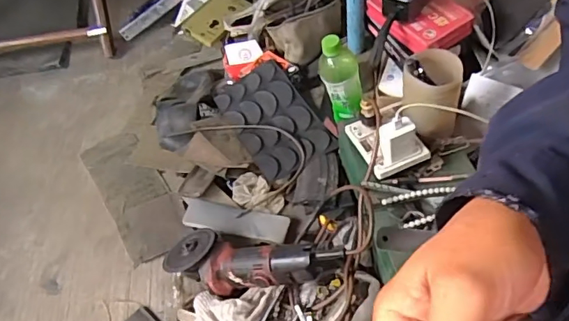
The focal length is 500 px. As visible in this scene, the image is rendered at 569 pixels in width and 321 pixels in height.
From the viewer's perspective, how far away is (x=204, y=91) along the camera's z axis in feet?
3.417

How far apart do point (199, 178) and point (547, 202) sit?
725 mm

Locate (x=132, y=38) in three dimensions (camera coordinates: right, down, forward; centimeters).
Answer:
(-36.7, -29.4, 121.3)

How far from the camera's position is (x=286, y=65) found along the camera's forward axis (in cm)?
99.1

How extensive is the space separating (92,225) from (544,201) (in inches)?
31.86

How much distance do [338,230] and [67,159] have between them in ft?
1.849

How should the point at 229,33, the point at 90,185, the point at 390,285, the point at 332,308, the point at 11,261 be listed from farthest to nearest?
the point at 229,33, the point at 90,185, the point at 11,261, the point at 332,308, the point at 390,285

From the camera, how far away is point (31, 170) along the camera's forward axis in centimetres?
97.8

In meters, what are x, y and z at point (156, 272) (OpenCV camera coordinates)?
(-0.213, 0.186, 0.835)

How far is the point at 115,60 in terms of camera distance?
1155 mm

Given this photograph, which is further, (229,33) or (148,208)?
(229,33)

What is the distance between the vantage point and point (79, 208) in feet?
3.019

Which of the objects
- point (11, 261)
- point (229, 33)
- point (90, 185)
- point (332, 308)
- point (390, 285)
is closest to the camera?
point (390, 285)

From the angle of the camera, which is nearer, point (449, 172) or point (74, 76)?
point (449, 172)

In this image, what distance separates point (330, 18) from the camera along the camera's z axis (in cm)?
100.0

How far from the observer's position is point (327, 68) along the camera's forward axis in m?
0.834

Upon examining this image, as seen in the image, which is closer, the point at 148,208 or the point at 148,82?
the point at 148,208

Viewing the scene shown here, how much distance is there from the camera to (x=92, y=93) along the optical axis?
3.656 ft

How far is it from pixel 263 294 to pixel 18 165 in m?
0.581

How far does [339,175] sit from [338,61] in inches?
7.56

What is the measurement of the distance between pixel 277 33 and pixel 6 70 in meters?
0.626

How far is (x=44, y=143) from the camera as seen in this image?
3.359 ft

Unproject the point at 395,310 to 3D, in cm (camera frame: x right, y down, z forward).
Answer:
(5.5, 7.4, 24.8)
